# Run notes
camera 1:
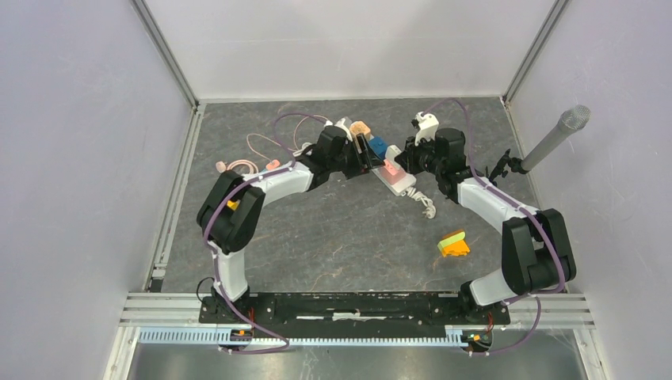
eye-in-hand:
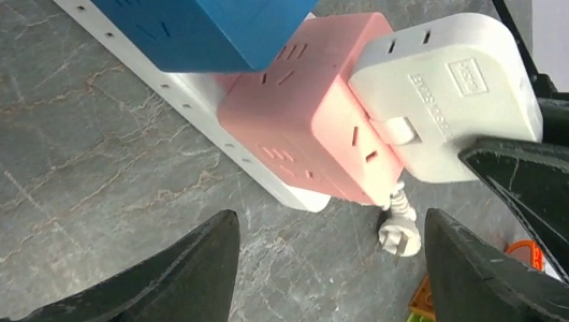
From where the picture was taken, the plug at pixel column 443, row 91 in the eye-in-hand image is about 14.9 cm away.
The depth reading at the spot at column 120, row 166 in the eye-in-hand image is 21.0 cm.
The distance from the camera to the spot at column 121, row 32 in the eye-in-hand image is 17.4 cm.
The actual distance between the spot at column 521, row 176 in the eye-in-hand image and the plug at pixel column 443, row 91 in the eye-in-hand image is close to 4.2 cm.
